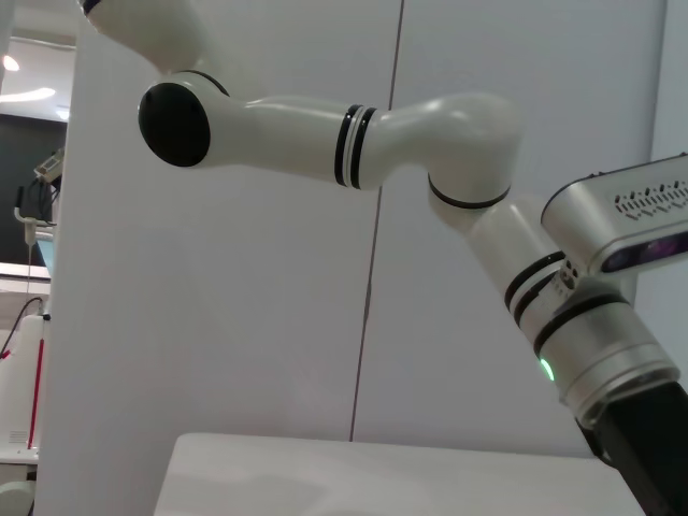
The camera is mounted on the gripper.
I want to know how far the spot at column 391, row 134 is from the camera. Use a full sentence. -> The distance from the camera to the spot at column 391, row 134 comes out to 18.1 inches.
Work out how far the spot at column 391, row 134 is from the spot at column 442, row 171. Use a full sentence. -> A straight line from the spot at column 391, row 134 to the spot at column 442, row 171 would be 1.8 inches long.
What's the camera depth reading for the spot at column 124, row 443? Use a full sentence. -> From the viewpoint of this photo, the spot at column 124, row 443 is 32.5 inches away.
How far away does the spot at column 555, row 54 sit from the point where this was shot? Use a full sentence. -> The range from the camera to the spot at column 555, row 54 is 33.8 inches.
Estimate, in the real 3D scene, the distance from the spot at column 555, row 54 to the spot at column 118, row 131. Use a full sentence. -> In the real scene, the spot at column 555, row 54 and the spot at column 118, row 131 are separated by 22.2 inches, point to point.
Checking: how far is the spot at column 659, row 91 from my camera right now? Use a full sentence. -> The spot at column 659, row 91 is at a depth of 34.6 inches.
